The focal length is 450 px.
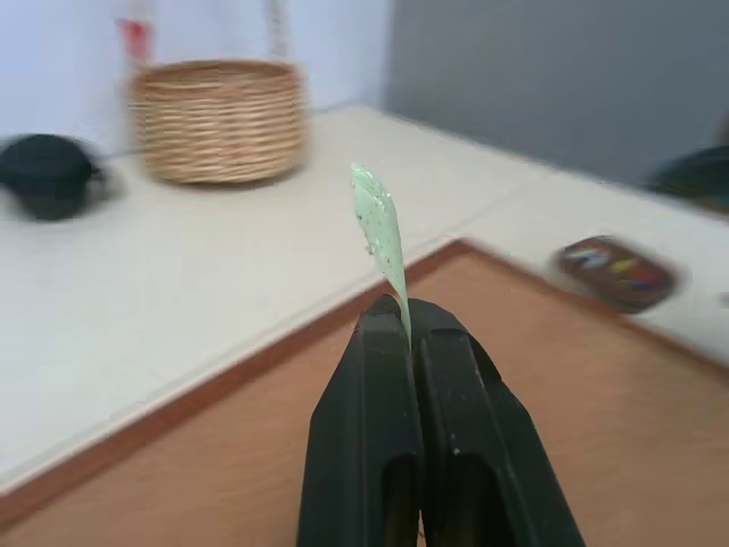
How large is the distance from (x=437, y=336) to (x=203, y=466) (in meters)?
0.192

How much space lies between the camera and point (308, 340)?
296 mm

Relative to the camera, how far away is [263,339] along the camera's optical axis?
12.15 inches

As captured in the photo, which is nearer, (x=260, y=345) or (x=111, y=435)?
(x=111, y=435)

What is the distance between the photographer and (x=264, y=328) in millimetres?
318

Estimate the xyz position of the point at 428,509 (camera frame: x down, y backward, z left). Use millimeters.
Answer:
(33, -62, -9)

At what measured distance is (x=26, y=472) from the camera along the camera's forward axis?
8.65 inches

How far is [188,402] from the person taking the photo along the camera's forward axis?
24.9cm

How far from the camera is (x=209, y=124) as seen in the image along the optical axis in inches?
18.54

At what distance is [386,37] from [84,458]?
83.9 cm

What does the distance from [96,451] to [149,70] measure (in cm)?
45.1

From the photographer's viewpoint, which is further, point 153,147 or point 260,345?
point 153,147

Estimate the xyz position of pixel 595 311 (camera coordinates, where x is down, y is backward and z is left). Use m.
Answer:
(0.027, -0.343, -0.177)

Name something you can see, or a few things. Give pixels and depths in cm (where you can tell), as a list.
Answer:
- dark brown tray [615,268]: 39.9 cm
- note [378,228]

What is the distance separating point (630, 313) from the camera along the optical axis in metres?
0.359

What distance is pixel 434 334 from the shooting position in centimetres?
7.4

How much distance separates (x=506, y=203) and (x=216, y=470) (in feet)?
1.423

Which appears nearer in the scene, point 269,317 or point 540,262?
point 269,317
